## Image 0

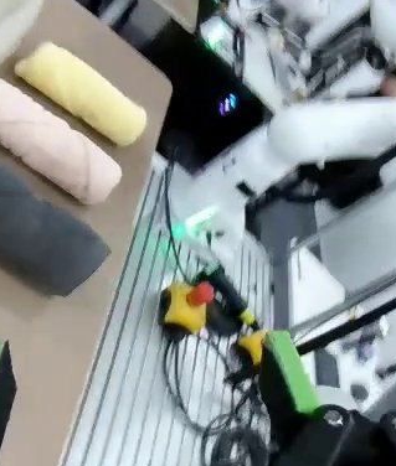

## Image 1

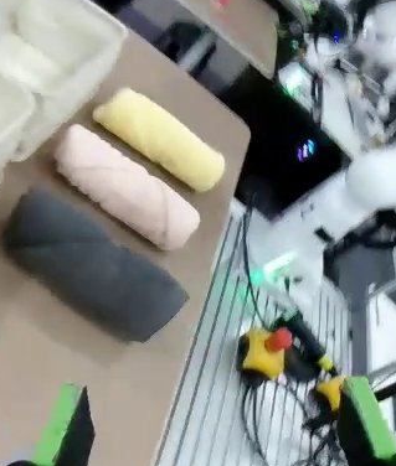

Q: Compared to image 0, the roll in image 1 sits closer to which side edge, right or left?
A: Right
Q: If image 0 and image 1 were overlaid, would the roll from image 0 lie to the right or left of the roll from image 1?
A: Left
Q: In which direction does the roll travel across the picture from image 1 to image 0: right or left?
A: Left
